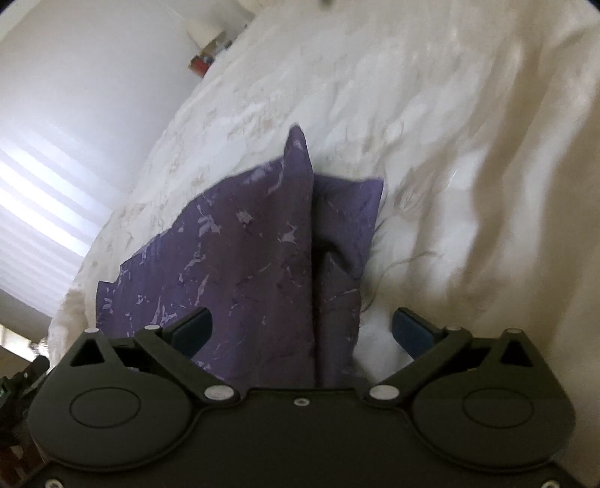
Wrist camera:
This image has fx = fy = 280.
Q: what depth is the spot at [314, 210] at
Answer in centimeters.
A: Approx. 20.5 centimeters.
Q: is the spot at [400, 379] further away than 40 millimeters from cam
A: Yes.
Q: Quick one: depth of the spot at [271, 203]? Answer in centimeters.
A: Approx. 22.2 centimeters.
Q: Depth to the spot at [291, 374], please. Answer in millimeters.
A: Approx. 151 millimeters.
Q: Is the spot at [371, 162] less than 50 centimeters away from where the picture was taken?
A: Yes.
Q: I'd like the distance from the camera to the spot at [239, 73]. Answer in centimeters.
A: Approx. 63.9 centimeters.
